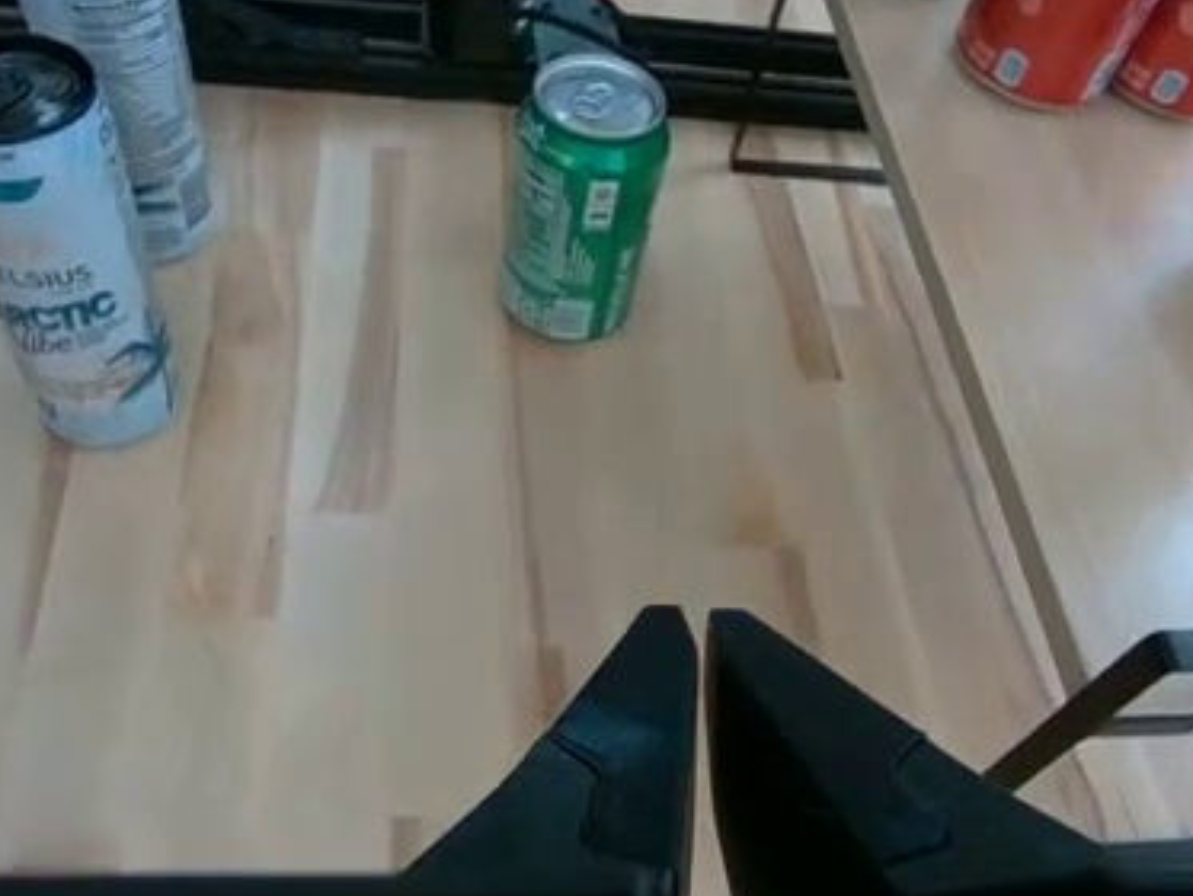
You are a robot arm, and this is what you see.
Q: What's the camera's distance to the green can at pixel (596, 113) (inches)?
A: 16.3 inches.
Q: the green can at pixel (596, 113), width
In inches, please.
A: 2.3 inches.
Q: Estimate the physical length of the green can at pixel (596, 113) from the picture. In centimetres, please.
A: 12.7 centimetres.
